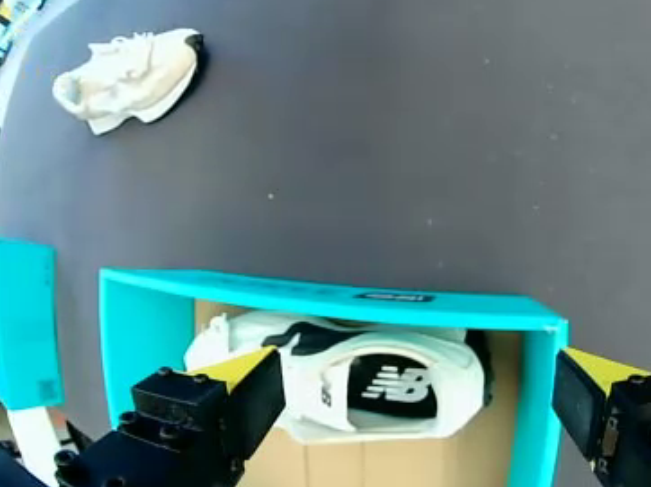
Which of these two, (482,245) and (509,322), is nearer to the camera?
(509,322)

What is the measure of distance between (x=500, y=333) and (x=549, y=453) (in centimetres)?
14.8

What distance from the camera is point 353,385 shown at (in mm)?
305

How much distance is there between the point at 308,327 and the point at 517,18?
0.374 meters

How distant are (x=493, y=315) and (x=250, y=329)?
220 millimetres

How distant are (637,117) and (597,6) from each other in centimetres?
14.4

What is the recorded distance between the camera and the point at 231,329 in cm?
33.8

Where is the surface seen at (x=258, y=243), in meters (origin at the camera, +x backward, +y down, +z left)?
(-0.409, 0.001, 0.074)

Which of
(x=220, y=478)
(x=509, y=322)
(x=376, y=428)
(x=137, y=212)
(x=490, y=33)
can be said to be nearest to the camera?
(x=220, y=478)

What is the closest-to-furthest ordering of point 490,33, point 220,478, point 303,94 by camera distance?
point 220,478
point 490,33
point 303,94

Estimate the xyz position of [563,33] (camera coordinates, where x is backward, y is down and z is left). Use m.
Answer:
(-0.293, -0.221, -0.237)

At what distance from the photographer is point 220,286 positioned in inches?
10.76

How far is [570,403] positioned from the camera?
0.285 ft

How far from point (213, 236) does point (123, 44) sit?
299 millimetres

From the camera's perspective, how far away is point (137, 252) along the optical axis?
49.0cm

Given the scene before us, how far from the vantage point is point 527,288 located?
0.986ft

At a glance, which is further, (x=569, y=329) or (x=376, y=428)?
(x=569, y=329)

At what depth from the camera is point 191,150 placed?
1.514 feet

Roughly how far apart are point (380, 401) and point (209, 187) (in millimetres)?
305

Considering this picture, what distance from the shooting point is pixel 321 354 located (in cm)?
26.7

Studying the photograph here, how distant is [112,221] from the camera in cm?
52.1

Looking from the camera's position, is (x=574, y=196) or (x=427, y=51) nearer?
(x=574, y=196)

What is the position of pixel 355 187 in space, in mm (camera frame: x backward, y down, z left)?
(-370, -54, -29)
